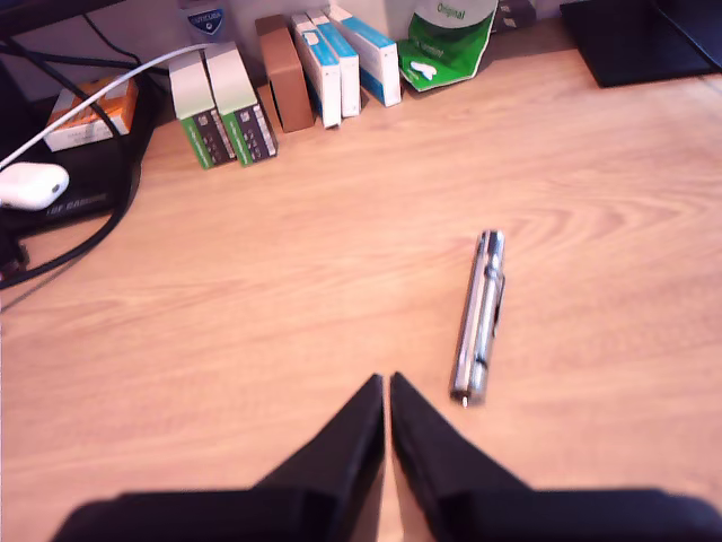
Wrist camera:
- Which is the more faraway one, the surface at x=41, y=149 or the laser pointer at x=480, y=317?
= surface at x=41, y=149
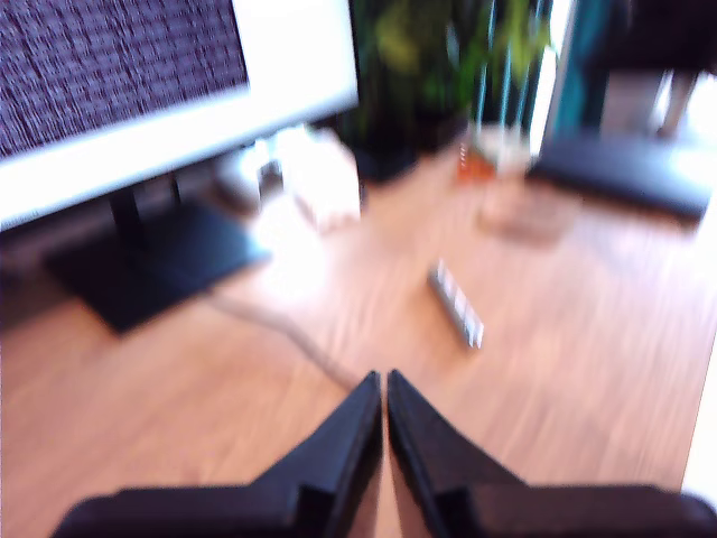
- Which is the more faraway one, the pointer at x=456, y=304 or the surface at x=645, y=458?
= pointer at x=456, y=304
